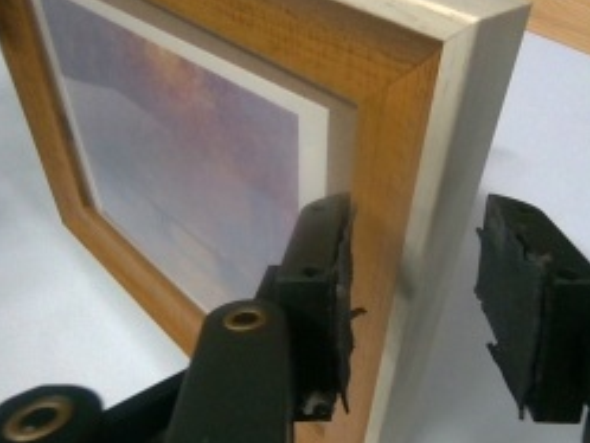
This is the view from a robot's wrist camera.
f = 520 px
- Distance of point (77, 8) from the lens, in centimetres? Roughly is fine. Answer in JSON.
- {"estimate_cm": 21}
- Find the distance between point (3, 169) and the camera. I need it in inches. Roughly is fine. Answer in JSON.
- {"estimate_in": 16}
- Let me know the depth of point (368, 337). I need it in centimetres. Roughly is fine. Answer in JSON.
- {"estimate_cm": 12}
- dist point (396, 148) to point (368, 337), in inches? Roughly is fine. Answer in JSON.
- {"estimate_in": 2}
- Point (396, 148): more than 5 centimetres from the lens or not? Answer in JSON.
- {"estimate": true}
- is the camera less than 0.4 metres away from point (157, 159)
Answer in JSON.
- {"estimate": true}
